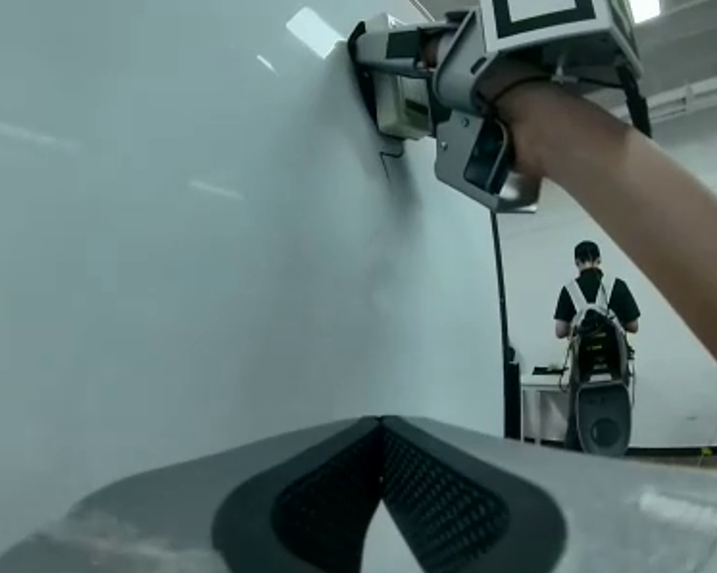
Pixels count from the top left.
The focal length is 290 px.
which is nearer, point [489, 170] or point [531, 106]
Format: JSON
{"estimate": "point [531, 106]"}
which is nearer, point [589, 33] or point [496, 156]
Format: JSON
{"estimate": "point [589, 33]"}
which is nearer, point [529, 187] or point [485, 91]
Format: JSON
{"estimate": "point [485, 91]"}
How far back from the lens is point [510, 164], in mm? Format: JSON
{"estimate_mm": 163}
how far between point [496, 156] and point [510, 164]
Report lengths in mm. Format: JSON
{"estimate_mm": 10}
